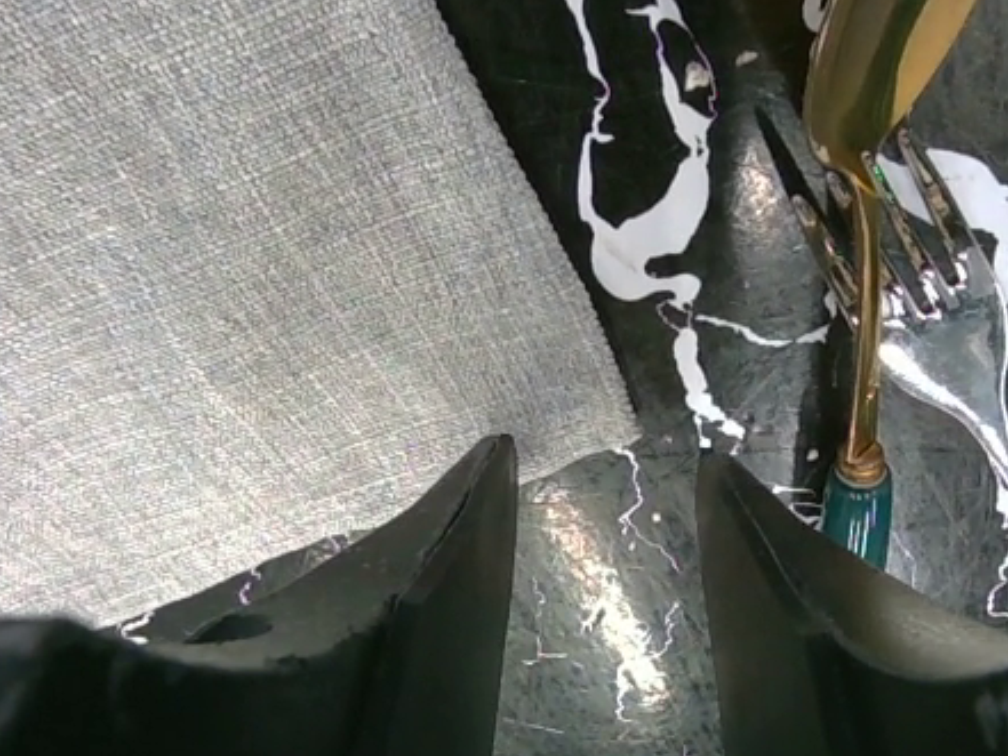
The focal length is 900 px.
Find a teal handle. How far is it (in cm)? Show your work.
Location: (858, 512)
Opposite edges: (824, 517), (890, 519)
Apparent size = √((890 - 824)² + (519 - 517)²) = 66 px
Real size ≈ 1.1 cm
Depth = focal length · real size / apparent size = 900 · 1.1 / 66 = 15.0 cm
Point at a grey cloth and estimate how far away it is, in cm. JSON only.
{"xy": [218, 261], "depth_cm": 13.8}
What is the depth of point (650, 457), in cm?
16.3
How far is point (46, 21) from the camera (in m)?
0.12
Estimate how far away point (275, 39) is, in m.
0.12
